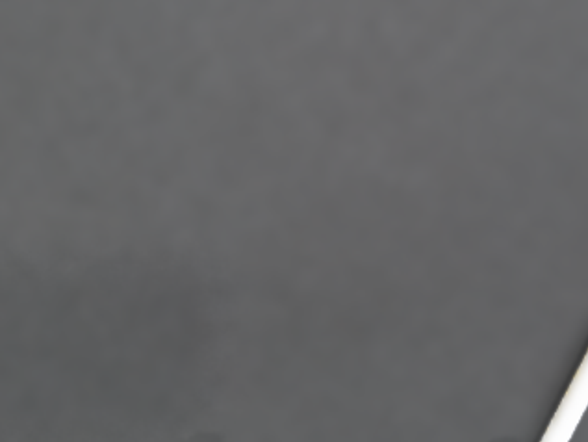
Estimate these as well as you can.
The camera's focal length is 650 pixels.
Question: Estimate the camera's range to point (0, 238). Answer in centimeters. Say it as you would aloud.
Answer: Sixteen centimetres.

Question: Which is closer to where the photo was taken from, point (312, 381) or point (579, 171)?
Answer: Point (579, 171).

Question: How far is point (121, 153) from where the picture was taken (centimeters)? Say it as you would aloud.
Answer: Fifteen centimetres.

